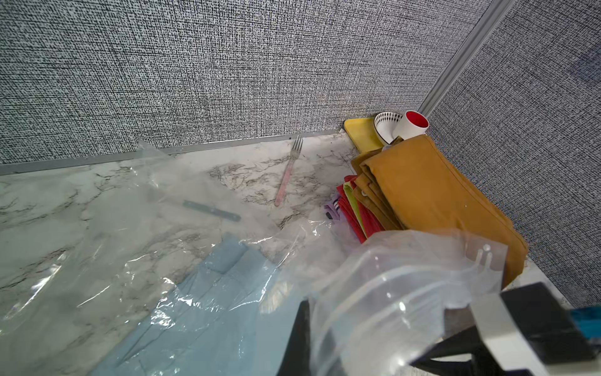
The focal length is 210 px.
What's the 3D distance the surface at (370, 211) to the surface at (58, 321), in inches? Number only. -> 19.0
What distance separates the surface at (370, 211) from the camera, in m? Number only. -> 0.375
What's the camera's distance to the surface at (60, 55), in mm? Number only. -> 333
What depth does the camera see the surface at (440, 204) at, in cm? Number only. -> 37.4
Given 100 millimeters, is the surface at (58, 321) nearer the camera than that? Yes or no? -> no
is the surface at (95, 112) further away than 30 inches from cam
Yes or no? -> no
